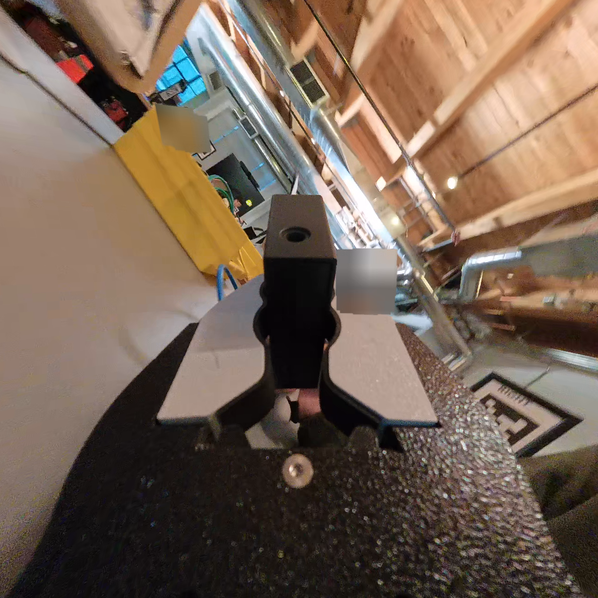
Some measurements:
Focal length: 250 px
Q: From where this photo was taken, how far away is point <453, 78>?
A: 2536 mm
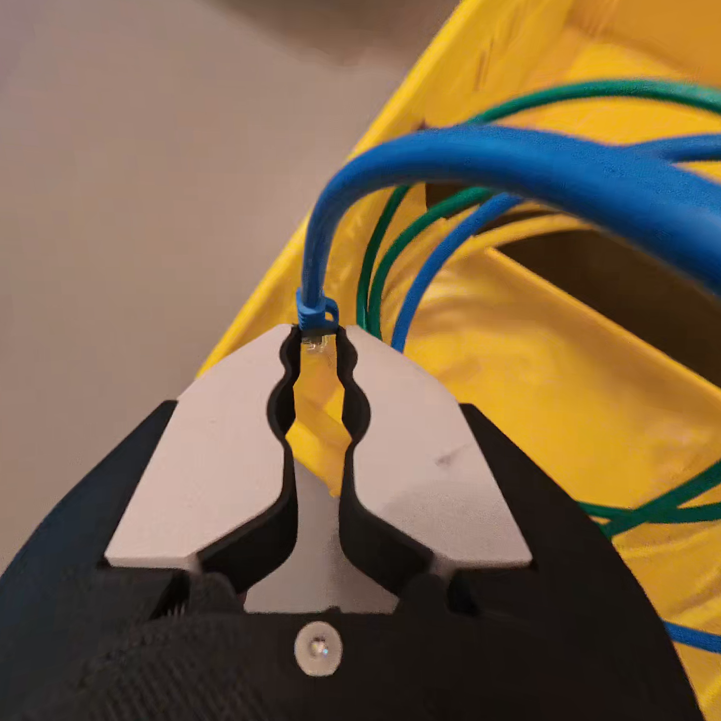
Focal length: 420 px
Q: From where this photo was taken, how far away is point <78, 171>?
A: 283 mm
